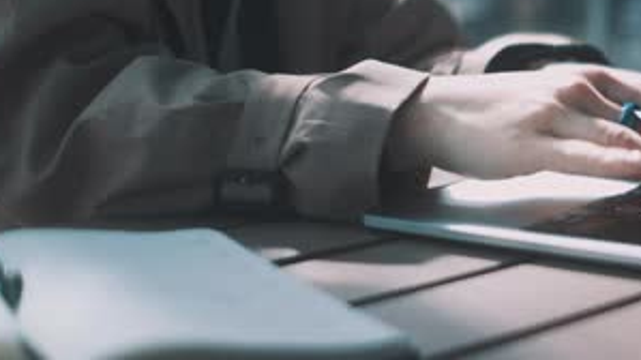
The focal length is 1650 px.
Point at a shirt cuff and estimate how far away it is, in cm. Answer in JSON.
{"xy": [344, 138], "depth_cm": 92.3}
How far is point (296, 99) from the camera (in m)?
0.94
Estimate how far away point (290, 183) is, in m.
0.93
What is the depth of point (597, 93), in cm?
93.9
